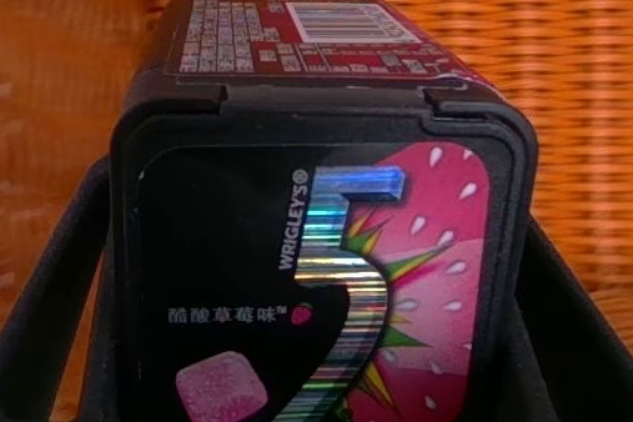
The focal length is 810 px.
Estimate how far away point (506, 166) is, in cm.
8.9
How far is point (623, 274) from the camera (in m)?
0.259
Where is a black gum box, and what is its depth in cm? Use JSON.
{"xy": [325, 155], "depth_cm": 8.9}
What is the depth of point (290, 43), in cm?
11.2
